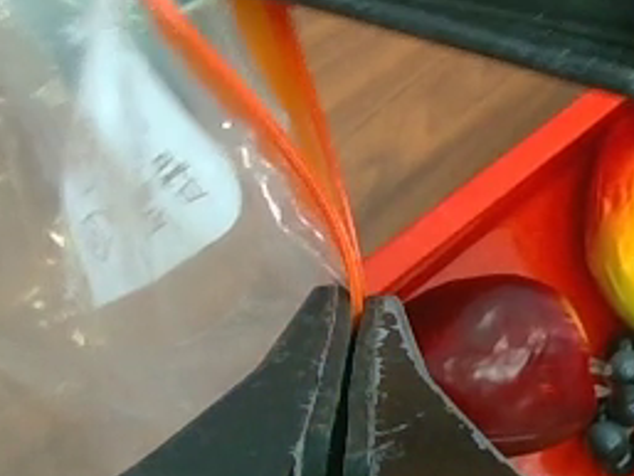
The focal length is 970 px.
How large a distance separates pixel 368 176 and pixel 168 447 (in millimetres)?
375

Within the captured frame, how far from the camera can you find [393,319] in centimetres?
13.0

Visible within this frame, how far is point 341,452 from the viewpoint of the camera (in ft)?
0.294

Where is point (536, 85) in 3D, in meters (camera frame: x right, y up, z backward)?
(0.121, 0.084, -0.517)

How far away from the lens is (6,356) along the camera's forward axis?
36.5 cm

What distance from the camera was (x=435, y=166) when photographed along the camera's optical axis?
0.475m

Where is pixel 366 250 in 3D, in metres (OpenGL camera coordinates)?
(0.023, -0.005, -0.444)

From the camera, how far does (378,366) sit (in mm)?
111

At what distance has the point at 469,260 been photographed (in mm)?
455

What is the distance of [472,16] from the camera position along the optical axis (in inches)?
4.65

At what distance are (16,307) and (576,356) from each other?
0.211m

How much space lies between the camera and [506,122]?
500mm

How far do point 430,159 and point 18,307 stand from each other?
0.207 metres

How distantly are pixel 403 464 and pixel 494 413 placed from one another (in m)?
0.285

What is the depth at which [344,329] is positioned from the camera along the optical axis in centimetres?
12.6

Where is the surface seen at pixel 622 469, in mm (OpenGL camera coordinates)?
(134, -101, -420)
